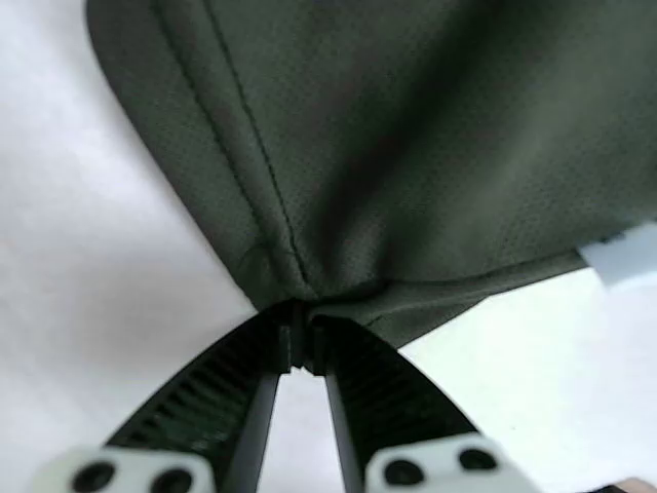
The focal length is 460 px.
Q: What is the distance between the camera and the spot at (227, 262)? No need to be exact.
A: 11 centimetres
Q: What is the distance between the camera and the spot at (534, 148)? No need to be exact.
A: 10 centimetres
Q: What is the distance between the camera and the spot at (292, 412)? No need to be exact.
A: 13 centimetres
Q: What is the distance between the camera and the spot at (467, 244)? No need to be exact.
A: 11 centimetres
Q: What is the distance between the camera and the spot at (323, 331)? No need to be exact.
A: 11 centimetres
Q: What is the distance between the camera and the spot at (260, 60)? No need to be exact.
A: 9 centimetres
